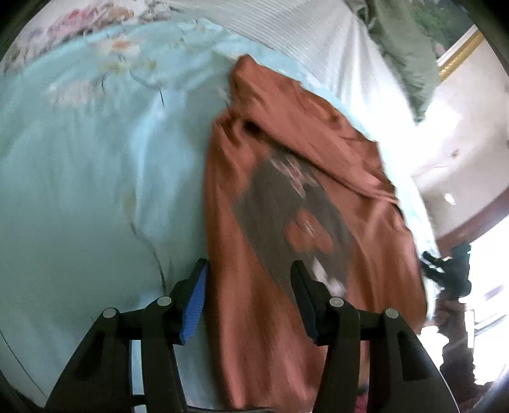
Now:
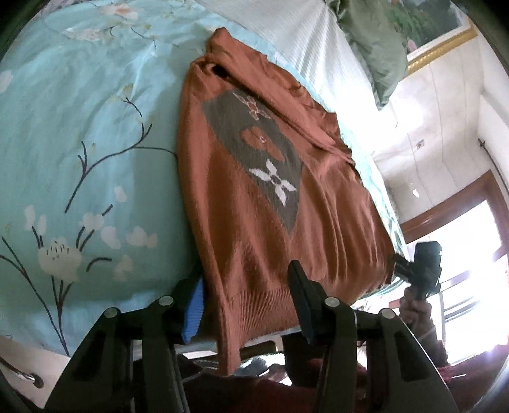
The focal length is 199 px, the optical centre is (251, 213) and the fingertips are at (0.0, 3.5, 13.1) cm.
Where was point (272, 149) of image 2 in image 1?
[320, 238]
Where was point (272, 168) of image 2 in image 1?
[319, 272]
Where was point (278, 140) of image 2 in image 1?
[326, 217]
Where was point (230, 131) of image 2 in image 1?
[272, 238]
